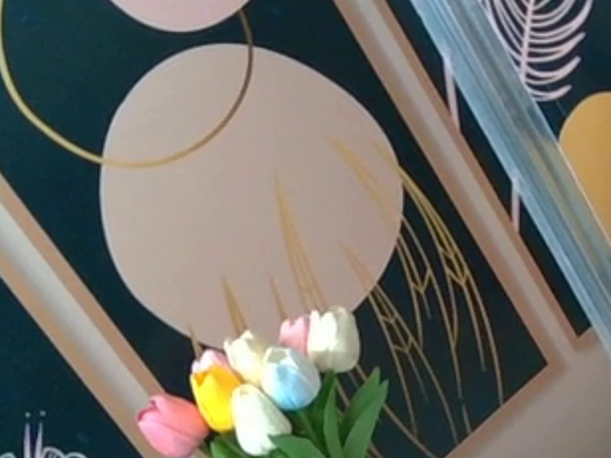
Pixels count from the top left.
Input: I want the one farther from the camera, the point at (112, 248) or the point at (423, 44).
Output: The point at (423, 44)
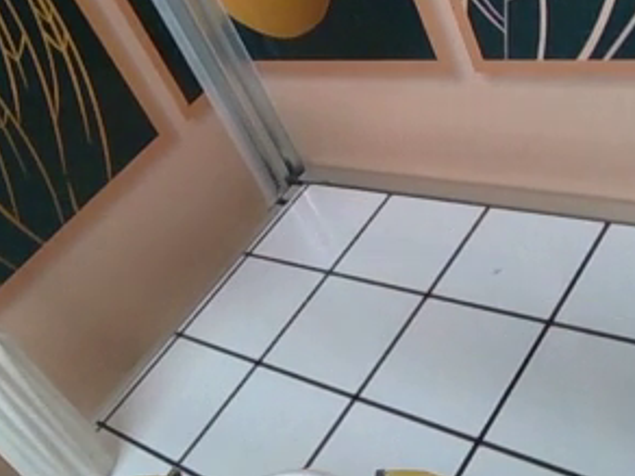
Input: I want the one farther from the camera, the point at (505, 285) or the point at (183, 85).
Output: The point at (183, 85)
